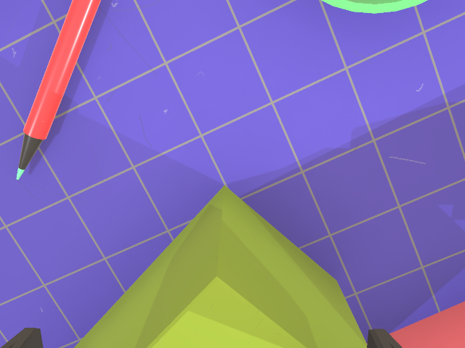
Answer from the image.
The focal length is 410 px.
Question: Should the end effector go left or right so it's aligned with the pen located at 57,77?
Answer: left

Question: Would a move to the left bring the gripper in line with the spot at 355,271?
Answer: no

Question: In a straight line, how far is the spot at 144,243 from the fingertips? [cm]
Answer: around 8.2cm

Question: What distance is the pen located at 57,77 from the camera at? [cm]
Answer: around 16.4cm

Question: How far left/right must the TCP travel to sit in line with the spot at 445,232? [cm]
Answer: right: 10.7cm

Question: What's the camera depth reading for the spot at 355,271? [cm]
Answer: around 19.5cm

